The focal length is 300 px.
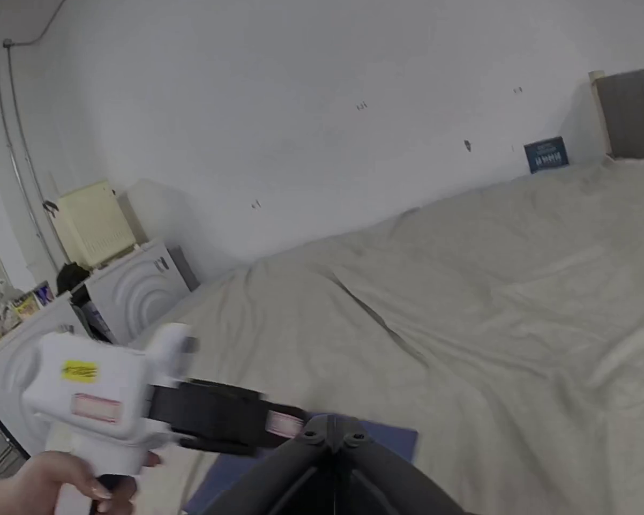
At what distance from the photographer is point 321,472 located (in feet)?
0.245

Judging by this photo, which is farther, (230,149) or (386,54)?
(230,149)

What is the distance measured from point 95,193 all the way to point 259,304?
4.591 feet

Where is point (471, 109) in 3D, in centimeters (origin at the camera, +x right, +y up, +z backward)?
(56.1, 57.9, -99.1)

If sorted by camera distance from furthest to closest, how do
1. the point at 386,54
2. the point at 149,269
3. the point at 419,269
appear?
the point at 149,269 → the point at 386,54 → the point at 419,269

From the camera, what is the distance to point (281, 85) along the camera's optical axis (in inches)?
46.48

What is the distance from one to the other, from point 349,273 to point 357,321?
22.7 cm

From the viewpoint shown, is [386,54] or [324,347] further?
[386,54]

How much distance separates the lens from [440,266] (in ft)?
1.904

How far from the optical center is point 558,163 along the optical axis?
3.059ft

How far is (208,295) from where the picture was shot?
1.216 m

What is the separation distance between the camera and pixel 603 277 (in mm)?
314

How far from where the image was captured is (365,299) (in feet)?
1.923

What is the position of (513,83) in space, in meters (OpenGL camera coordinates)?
(0.711, 0.682, -0.893)

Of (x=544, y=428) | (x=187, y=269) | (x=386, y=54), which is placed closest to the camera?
(x=544, y=428)

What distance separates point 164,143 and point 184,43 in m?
0.553

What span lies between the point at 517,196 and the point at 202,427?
0.946 metres

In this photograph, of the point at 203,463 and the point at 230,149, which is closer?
the point at 203,463

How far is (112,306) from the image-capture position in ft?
3.860

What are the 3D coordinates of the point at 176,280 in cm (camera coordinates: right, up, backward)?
(-81.6, -11.6, -157.8)

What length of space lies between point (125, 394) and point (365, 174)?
1.187 meters

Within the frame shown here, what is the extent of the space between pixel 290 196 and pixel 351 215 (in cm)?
29.5

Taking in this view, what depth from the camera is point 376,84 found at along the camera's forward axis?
3.516 feet
